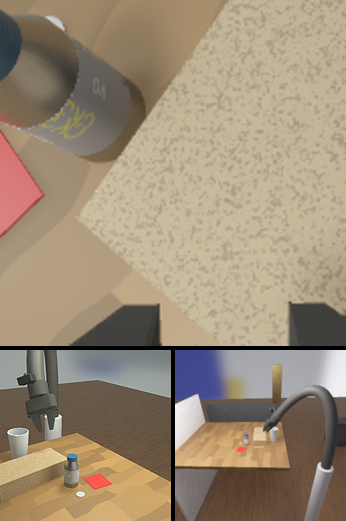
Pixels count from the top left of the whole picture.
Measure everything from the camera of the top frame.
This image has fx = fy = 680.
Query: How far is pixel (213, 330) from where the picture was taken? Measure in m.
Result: Approx. 0.229 metres.
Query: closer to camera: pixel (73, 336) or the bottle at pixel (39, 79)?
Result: The bottle at pixel (39, 79).
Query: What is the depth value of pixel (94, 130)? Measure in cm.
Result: Approx. 29.6 centimetres.
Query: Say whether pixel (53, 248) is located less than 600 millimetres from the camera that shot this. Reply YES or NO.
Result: YES.
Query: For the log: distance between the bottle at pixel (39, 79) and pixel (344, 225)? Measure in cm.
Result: Approx. 12.6 centimetres.
